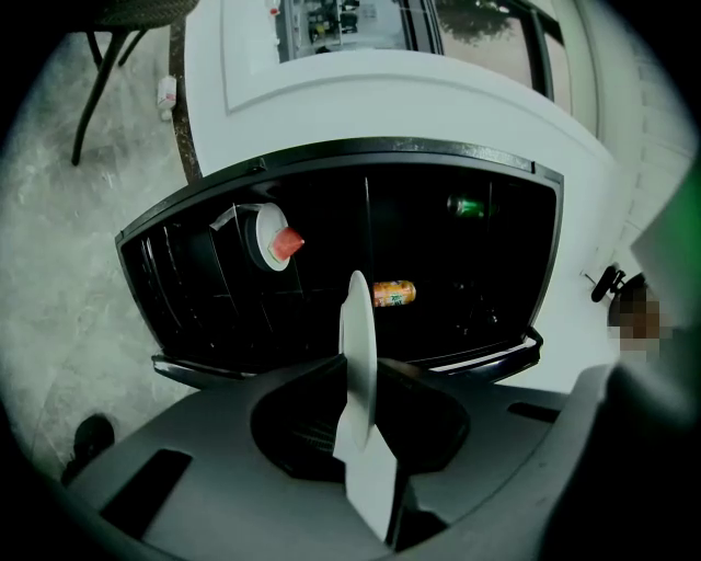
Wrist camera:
<question>i need the depth for the can at pixel (393,293)
Tell me briefly.</question>
<answer>Its depth is about 39.3 cm.</answer>
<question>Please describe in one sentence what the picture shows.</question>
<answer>A fisheye view from above a gripper shows a black, divided container holding cans and a plate with a red item, set on a pale floor beside a white panelled surface.</answer>
<question>Estimate depth: point (204,260). Tell me briefly.</question>
<answer>Depth: 44.9 cm.</answer>
<question>Given point (282,226) and point (482,144), return the one farther from the camera. Tell me briefly.</question>
<answer>Point (282,226), it's more distant.</answer>
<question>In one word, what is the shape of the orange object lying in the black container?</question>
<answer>Cylindrical</answer>
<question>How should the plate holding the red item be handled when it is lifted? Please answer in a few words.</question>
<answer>Keep it level and grip its rim.</answer>
